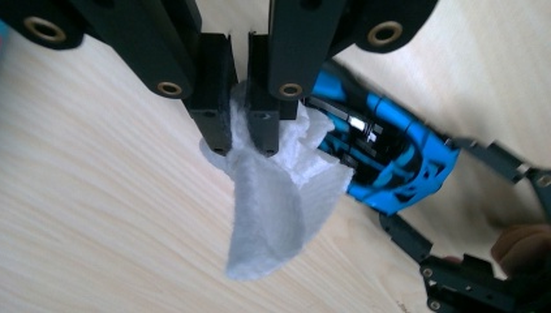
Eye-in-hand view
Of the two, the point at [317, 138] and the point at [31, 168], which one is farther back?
The point at [31, 168]

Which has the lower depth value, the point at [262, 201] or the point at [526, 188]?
The point at [262, 201]

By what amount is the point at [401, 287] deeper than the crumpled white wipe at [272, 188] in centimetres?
18.1cm

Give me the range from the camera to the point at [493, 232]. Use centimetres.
25.2cm

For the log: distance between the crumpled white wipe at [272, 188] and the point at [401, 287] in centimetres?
25.4cm

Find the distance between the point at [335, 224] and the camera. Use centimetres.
23.5cm

